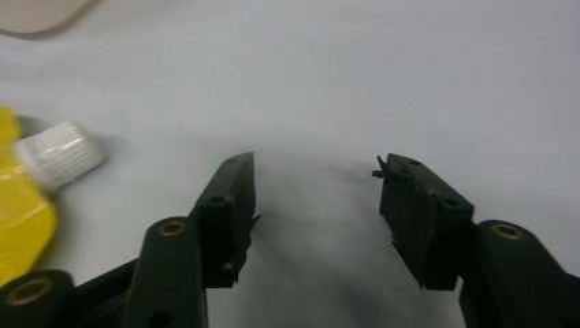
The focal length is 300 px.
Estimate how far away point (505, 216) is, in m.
0.123
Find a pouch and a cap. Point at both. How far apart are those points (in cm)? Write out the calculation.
Pouch: pixel (18, 226), depth ≈ 10.8 cm
Cap: pixel (60, 163), depth ≈ 11.7 cm
Offset across the image ≈ 2.5 cm
Depth offset = 11.7 − 10.8 = 0.9 cm
Straight-line distance = √(offset across the image² + depth offset²) = √(2.5² + 0.9²) = 2.7 cm
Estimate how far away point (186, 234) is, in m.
0.067
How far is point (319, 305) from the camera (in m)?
0.105
